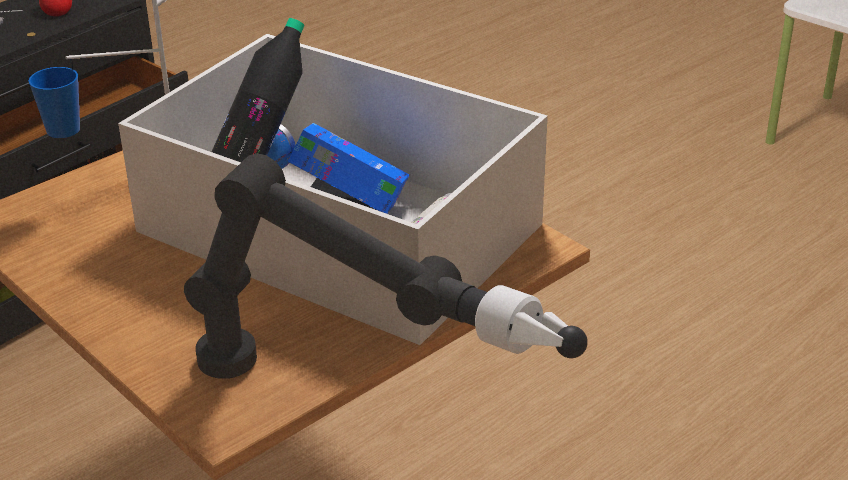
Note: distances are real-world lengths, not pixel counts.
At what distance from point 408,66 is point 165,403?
2731 mm

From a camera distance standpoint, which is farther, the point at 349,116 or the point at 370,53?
the point at 370,53

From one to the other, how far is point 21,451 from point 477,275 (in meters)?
1.366

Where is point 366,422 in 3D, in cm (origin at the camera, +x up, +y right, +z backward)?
(-42.4, -13.4, -305.9)

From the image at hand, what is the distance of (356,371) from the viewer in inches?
79.27

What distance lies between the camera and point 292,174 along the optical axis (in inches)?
97.65

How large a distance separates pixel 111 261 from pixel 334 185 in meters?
0.406

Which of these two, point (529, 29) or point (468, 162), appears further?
point (529, 29)

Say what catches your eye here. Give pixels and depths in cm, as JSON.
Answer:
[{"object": "ball", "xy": [572, 342], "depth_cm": 170.5}, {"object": "bottle", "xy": [263, 96], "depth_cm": 220.1}]

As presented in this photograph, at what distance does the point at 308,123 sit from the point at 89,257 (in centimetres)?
50.7

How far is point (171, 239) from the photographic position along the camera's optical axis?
7.504ft

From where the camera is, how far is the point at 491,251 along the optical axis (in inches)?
86.09

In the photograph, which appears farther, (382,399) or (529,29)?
(529,29)

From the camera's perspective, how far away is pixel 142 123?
2.246 m

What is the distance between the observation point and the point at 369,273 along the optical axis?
1840 millimetres

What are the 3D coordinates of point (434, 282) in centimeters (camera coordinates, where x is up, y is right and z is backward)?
(-5.9, 1.5, -183.7)

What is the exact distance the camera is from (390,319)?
6.798 feet

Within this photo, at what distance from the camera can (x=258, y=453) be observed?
1.903 metres
